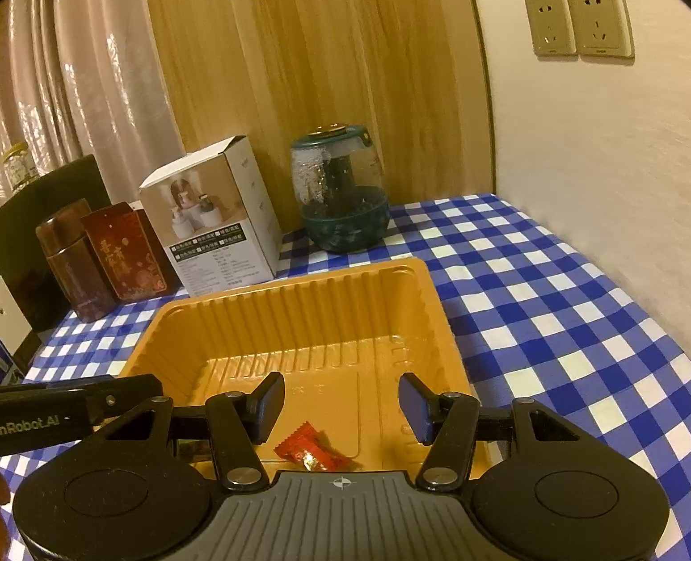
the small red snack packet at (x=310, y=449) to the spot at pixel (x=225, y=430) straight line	6 inches
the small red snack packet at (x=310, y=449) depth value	8 inches
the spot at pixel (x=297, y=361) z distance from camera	12 inches
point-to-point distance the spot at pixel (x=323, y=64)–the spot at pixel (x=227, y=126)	7 inches
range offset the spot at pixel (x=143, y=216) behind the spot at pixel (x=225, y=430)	13 inches
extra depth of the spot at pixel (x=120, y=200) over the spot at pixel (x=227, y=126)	32 inches
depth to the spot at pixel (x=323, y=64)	17 inches
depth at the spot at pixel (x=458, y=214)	20 inches
